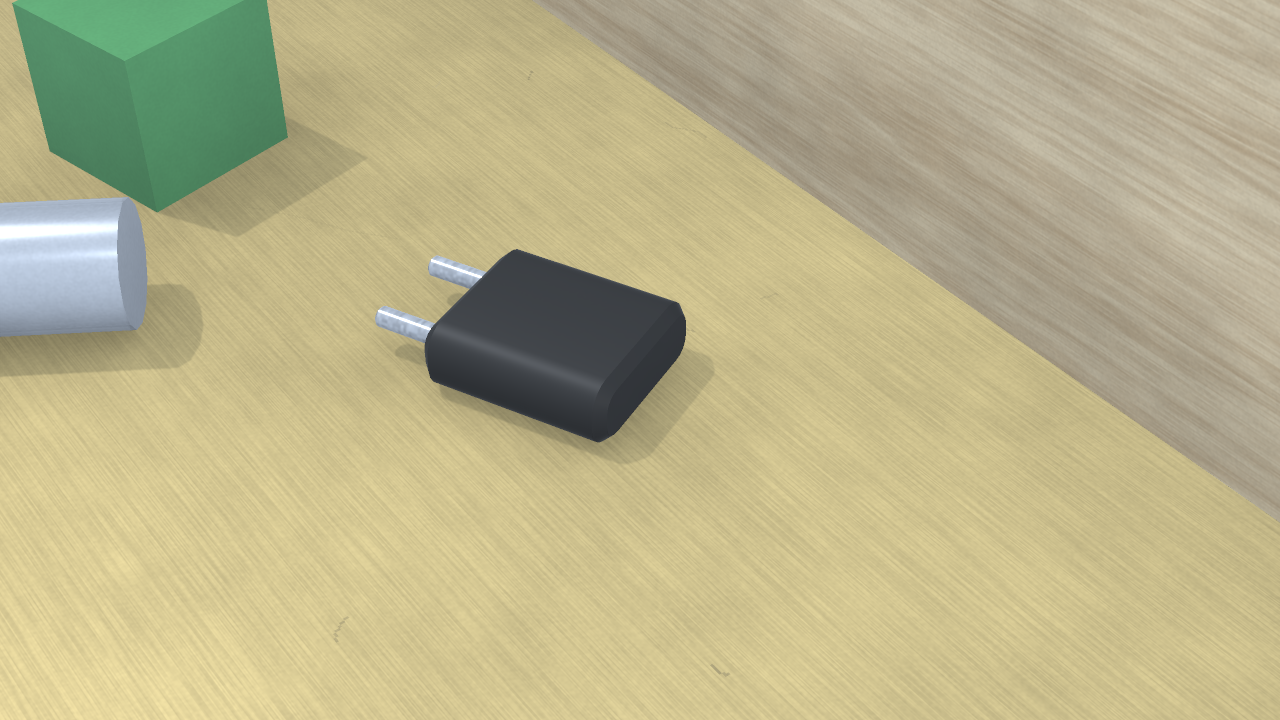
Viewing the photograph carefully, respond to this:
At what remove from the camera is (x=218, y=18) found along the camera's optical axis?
0.405 m

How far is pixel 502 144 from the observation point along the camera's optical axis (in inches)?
17.10

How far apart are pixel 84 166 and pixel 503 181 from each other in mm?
96

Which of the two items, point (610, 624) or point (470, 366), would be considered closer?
point (610, 624)

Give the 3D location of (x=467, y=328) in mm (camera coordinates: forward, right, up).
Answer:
(359, -33, 6)

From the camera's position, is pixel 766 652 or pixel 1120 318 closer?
pixel 766 652

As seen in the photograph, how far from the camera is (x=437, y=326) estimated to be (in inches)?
14.19

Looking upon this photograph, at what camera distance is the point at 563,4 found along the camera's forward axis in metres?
0.527

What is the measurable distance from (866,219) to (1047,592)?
0.479ft

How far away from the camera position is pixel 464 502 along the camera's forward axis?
34.4 cm

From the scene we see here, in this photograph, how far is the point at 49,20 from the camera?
1.321 ft

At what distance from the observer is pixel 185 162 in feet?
1.362

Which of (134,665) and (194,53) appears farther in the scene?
(194,53)

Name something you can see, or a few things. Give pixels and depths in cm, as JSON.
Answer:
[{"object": "cube", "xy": [154, 89], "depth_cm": 39.9}]

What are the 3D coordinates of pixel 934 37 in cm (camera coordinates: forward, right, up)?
(40.3, 6.4, 7.0)

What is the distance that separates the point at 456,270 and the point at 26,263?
0.084 meters

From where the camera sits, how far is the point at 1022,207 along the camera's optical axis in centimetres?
40.2

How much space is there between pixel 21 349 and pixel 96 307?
0.023 meters
